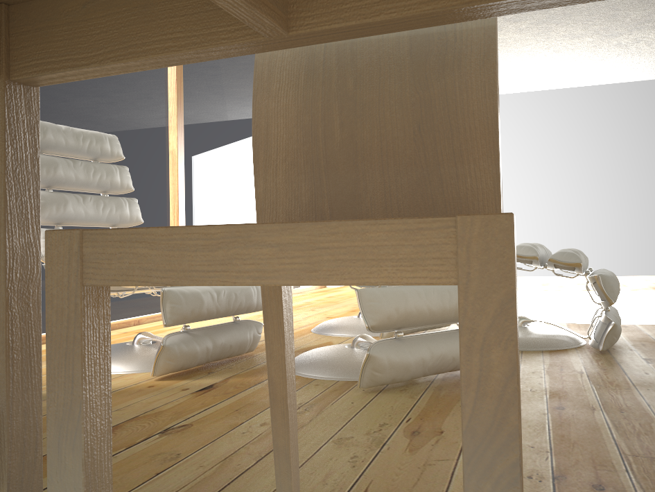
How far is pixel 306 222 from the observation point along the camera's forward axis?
18.7 inches

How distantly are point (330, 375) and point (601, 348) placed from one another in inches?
41.6

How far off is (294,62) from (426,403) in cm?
106

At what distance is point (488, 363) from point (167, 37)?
0.47 m

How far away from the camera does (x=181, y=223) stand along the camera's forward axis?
4069 mm

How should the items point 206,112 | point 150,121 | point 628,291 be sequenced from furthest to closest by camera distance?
point 628,291 → point 206,112 → point 150,121

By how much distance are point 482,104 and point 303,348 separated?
1946mm

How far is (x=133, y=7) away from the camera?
0.67 meters

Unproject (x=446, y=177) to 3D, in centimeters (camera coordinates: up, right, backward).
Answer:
(9, 16, -82)

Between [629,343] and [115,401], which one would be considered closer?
[115,401]

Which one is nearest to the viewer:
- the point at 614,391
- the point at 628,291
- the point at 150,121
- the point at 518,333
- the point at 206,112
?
the point at 518,333

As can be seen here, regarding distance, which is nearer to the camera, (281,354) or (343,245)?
(343,245)

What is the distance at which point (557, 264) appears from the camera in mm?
2361

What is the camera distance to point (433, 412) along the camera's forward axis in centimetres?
155

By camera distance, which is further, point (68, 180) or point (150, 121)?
point (150, 121)

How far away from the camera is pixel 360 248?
46cm

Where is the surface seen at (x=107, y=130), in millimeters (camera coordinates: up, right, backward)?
(639, -1222, -3410)

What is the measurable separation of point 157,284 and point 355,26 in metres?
0.30

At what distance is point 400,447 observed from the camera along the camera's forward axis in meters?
1.29

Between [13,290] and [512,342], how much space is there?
598 millimetres

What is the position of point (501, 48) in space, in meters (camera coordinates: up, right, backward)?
(2.04, 1.80, -6.29)

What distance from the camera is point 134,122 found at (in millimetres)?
3646

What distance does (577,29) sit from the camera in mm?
5759
